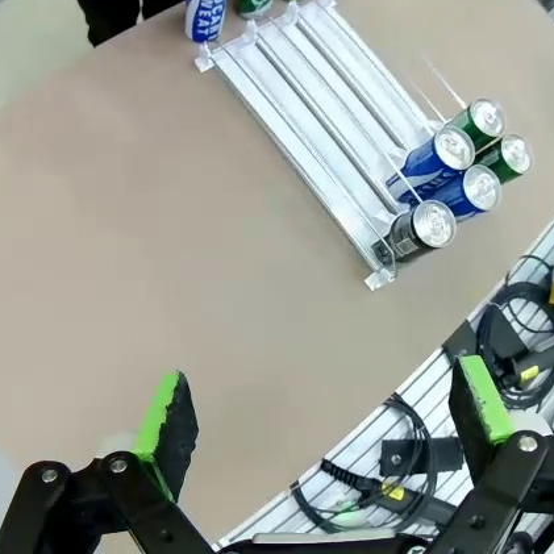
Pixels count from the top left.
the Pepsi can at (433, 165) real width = 5.1 centimeters
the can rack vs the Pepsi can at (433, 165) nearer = the Pepsi can
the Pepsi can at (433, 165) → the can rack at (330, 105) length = 18.5 centimeters
